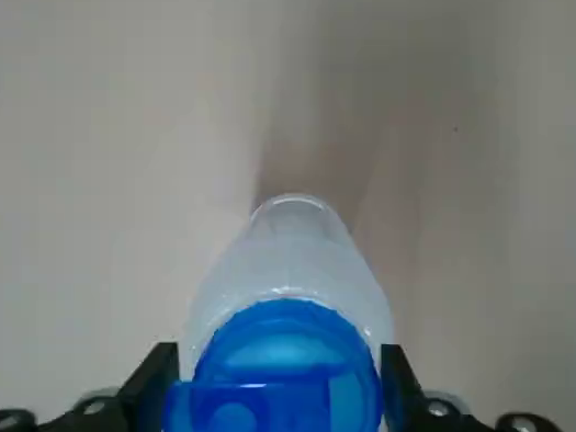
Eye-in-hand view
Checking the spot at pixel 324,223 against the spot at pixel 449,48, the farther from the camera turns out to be the spot at pixel 449,48.
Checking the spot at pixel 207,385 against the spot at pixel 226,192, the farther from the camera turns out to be the spot at pixel 226,192.
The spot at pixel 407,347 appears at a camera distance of 38.0 cm.
